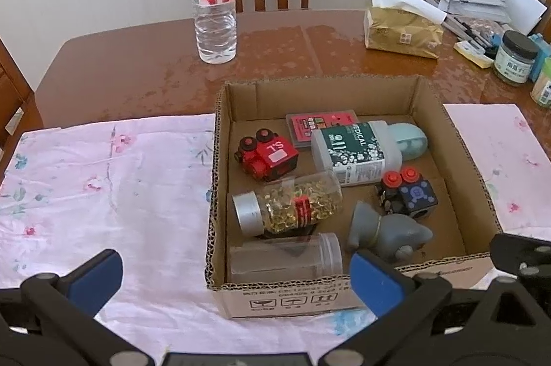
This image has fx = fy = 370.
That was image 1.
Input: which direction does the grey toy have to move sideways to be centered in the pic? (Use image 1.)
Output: left
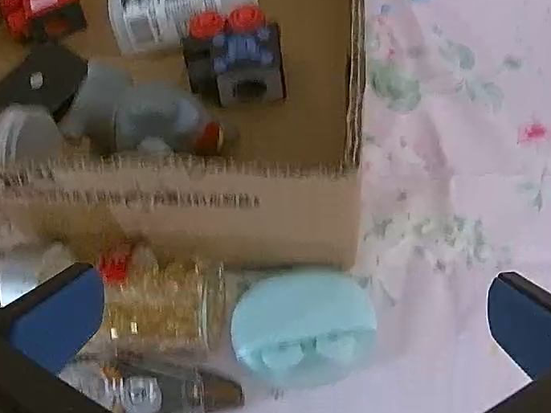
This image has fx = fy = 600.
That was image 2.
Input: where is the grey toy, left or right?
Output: left
